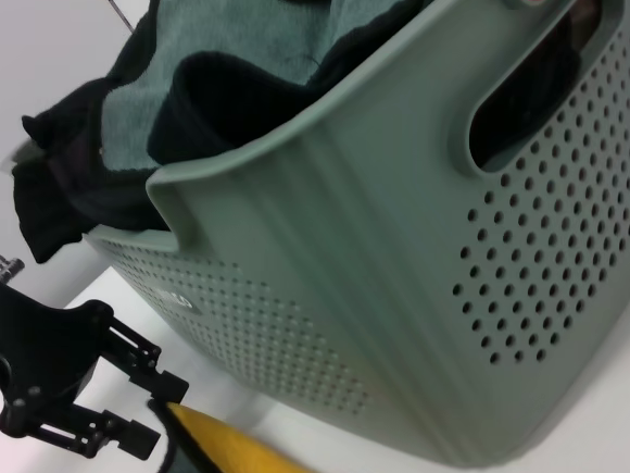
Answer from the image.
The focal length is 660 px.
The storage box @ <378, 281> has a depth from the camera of 24.3 cm.
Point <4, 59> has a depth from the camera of 69.6 cm.
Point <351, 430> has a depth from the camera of 39.4 cm.
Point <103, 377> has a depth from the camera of 59.7 cm.
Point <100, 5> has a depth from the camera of 73.5 cm.
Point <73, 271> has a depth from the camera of 76.9 cm.
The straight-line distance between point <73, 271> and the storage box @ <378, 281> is 60.8 cm.
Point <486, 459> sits 33.2 cm from the camera.
